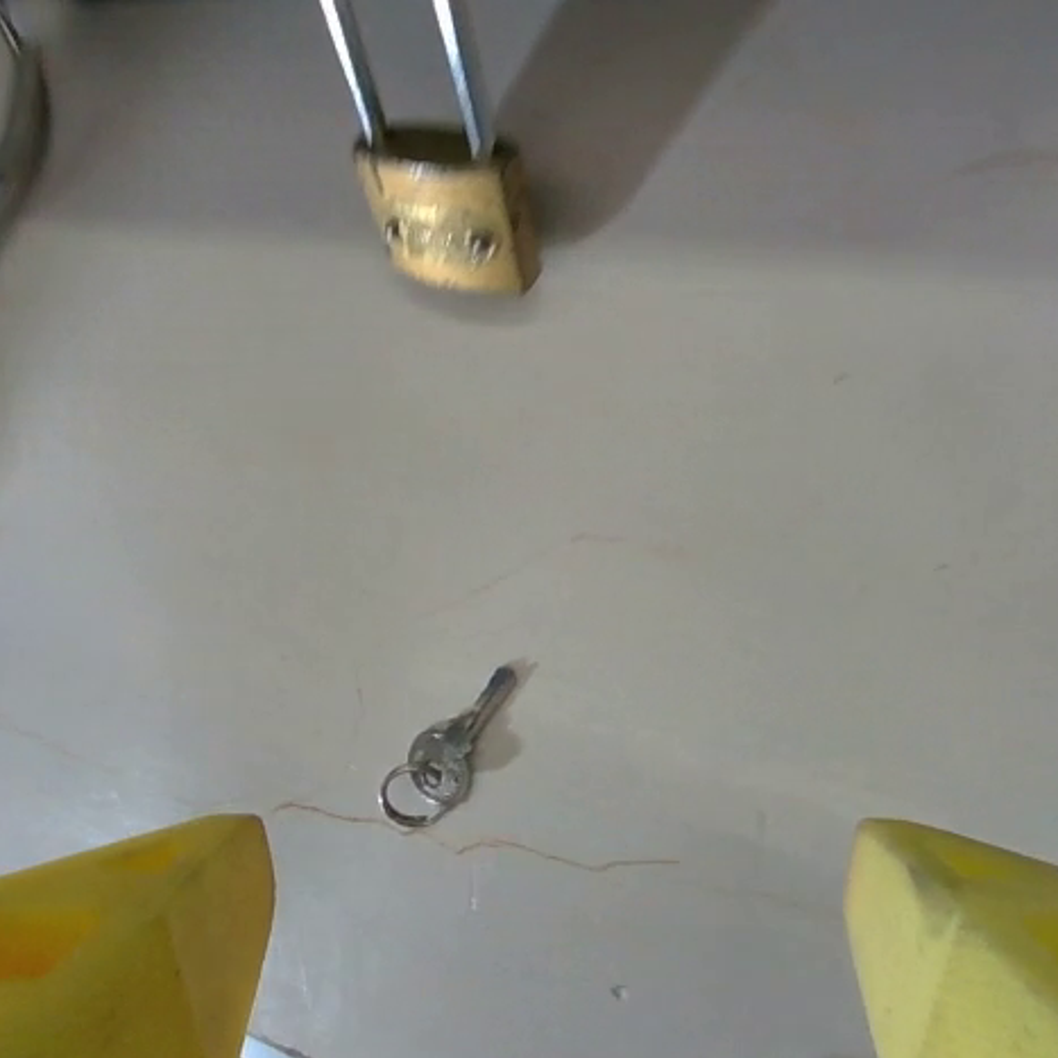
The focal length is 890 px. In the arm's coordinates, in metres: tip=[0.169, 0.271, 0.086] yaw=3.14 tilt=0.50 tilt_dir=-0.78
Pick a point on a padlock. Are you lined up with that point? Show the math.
Padlock: at (447, 216)
Spot straight below the gripper: (709, 676)
Gap right in the picture ≈ -0.043 m
Gap up in the picture ≈ 0.082 m
Picture right, in the arm's axes = (cos(yaw), sin(yaw)) = (cos(3.14), sin(3.14)) = (-1.000, 0.002)
Picture up, in the arm's axes = (-sin(yaw), cos(yaw)) = (-0.002, -1.000)
Move = gap right × picture right + gap up × picture up = -0.043 × (-1.000, 0.002) + 0.082 × (-0.002, -1.000) = (0.043, -0.082) m
Target = tip + move = (0.169, 0.271) + (0.043, -0.082) = (0.212, 0.189) m
Length of the move = √(0.043² + (-0.082)²) = 0.093 m
Lined up (within 0.02 m)? 0.093 ≥ 0.02, so no
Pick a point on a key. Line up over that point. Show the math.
Key: at (451, 757)
Spot straight below the gripper: (709, 676)
Gap right in the picture ≈ -0.055 m
Gap up in the picture ≈ -0.023 m
Picture right, in the arm's axes = (cos(yaw), sin(yaw)) = (cos(3.14), sin(3.14)) = (-1.000, 0.002)
Picture up, in the arm's axes = (-sin(yaw), cos(yaw)) = (-0.002, -1.000)
Move = gap right × picture right + gap up × picture up = -0.055 × (-1.000, 0.002) + (-0.023) × (-0.002, -1.000) = (0.055, 0.023) m
Target = tip + move = (0.169, 0.271) + (0.055, 0.023) = (0.224, 0.294) m
Length of the move = √(0.055² + 0.023²) = 0.060 m
Lined up before moving (within 0.02 m)? 0.060 ≥ 0.02, so no
